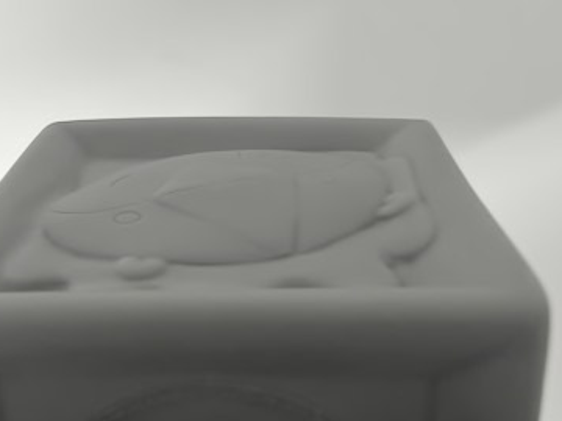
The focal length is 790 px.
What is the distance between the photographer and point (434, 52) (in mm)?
200

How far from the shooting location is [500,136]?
0.208 m

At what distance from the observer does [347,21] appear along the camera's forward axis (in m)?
0.197

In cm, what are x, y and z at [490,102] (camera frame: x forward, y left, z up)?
(20.5, -5.4, 2.8)

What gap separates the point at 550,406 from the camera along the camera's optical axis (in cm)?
23.6

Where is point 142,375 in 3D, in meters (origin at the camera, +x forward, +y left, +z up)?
(0.070, 0.012, -0.015)

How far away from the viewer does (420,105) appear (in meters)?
0.205

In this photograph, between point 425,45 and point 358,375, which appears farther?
point 425,45

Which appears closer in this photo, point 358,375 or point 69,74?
point 358,375

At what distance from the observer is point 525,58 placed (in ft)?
0.661

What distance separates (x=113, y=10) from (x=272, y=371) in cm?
14.5

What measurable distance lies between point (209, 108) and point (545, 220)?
95mm

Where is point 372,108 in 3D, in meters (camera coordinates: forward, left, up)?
(0.204, -0.024, 0.026)

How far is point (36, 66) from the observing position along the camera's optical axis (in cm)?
19.8

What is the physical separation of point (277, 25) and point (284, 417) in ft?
0.460

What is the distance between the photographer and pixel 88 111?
202 mm

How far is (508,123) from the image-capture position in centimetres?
20.7

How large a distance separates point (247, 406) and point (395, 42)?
0.144m

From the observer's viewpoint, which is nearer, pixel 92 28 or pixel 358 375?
pixel 358 375

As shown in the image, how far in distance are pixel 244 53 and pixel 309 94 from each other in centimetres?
2.0
